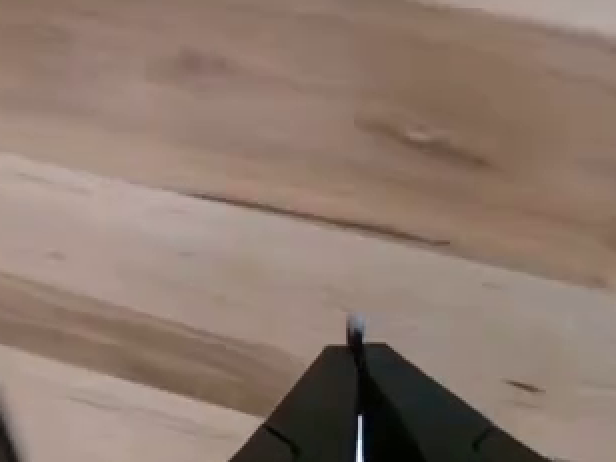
Query: The surface at 199,317 and the surface at 569,111: which of them is farther from the lens?
Result: The surface at 199,317.
Query: the depth at the surface at 585,217 (cm)? Round it.
Result: 12 cm.
Query: Estimate the depth separation of the surface at 189,427 relative to the surface at 491,27. In cm, please. Round it.
Result: 3 cm.
Query: Distance of the surface at 123,41 from the lens (cm)? Round it.
Result: 13 cm.
Query: If I'm looking through this camera, how far away is the surface at 41,411 (cm)? Round it.
Result: 15 cm.
Query: Now find how far the surface at 585,217 is from the surface at 491,27. In cm, please. Round it.
Result: 4 cm.
Query: Kindly provide the distance between the surface at 569,111 and the surface at 199,317. In cm, please. Round it.
Result: 8 cm.
